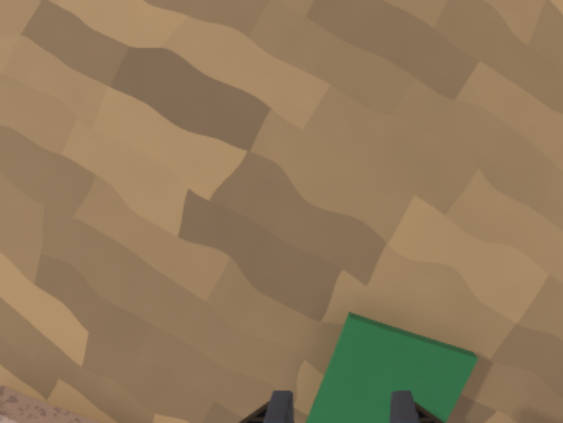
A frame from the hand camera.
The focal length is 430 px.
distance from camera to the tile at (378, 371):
128 millimeters
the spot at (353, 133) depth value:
129 millimeters
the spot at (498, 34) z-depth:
119 millimeters
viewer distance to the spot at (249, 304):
138 millimeters
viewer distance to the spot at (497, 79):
121 millimeters
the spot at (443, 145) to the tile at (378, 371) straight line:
75 millimeters
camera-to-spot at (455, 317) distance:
129 millimeters
